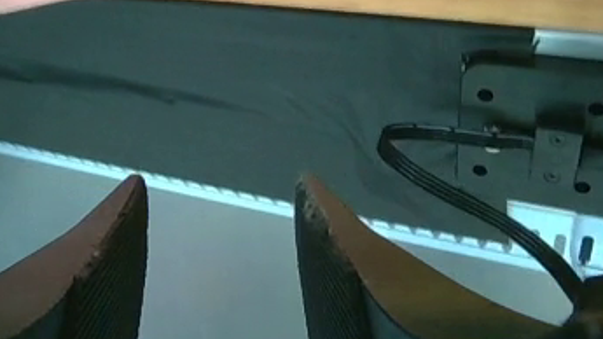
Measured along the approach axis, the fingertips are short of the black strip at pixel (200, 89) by 14.7 cm.
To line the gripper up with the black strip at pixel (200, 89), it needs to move 1.3 cm to the left.
